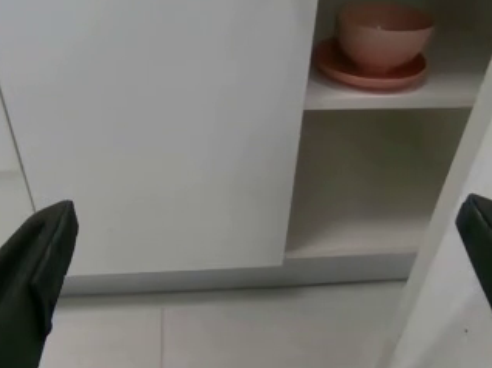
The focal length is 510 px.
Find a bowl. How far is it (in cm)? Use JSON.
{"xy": [379, 31], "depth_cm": 70.0}
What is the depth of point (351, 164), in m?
1.05
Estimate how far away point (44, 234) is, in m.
0.11
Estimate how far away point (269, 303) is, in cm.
94.1
